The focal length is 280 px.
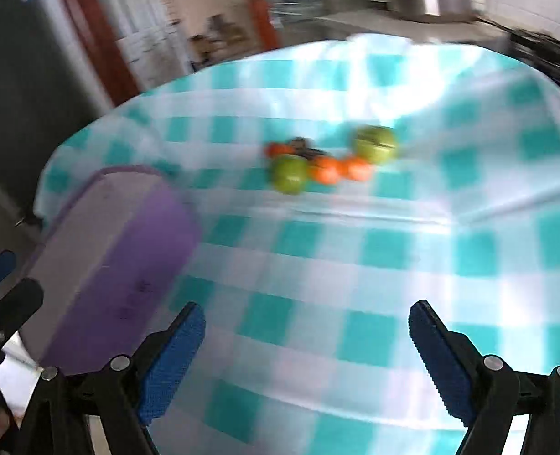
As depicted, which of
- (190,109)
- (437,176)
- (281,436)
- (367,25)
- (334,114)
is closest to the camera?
(281,436)

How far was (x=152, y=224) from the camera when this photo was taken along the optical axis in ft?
1.077

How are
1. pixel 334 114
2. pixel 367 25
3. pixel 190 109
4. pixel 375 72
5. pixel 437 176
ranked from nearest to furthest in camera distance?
pixel 437 176 → pixel 375 72 → pixel 334 114 → pixel 190 109 → pixel 367 25

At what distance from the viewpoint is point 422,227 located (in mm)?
315

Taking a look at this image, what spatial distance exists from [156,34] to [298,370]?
2.660m

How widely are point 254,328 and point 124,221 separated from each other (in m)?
0.193

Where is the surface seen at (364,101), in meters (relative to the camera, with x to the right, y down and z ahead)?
(0.137, -0.212, 0.418)

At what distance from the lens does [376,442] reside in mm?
182

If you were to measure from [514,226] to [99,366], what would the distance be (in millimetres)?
510

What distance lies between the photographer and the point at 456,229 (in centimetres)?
28.6

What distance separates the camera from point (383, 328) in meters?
0.253

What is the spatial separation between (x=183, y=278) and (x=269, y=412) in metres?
0.215

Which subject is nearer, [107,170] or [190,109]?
[107,170]

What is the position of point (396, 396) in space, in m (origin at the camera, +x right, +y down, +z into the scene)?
(0.102, 0.155, 0.206)

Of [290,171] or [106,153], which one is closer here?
[290,171]

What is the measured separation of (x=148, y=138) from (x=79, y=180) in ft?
0.583

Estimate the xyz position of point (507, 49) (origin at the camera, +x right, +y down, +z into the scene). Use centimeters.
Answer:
(54.1, -44.8, 40.4)

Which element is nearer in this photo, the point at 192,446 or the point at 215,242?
the point at 192,446

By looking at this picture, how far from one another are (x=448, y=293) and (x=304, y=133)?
0.357 m

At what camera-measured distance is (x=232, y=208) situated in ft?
1.423

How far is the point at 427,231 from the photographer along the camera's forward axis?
0.309 meters

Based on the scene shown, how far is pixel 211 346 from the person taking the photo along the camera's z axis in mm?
291

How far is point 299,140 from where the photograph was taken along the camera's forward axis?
46.9cm
